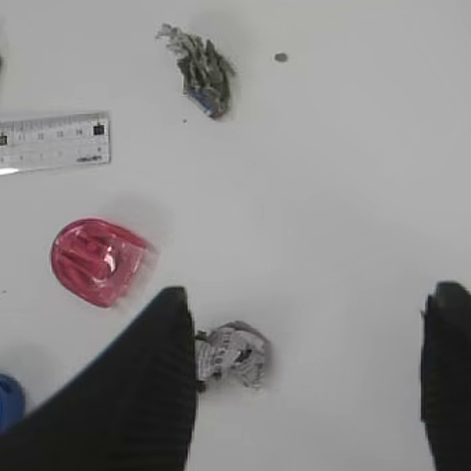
Would the crumpled paper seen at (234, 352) remain out ahead of the end effector after it moves 90 millimetres forward?
Answer:
yes
which direction should the robot hand go, and how much, to face the crumpled paper straight on
Give it in millimetres. No need to be exact. Don't use digits.
Answer:
twenty-eight millimetres left; one hundred twenty millimetres down
